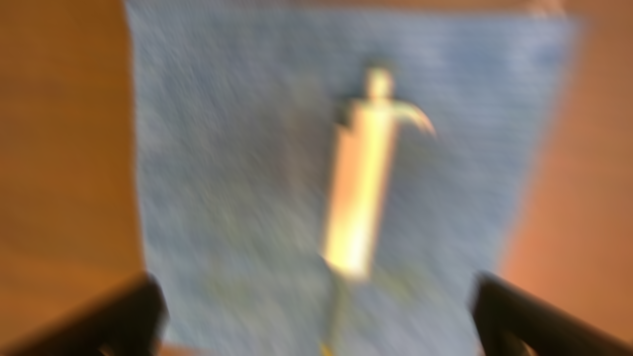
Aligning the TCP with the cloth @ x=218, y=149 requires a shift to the left.
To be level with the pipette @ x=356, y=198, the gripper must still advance 0.117 m.
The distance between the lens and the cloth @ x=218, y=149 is 0.234 m.
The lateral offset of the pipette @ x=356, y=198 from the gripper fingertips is 0.023 m right.
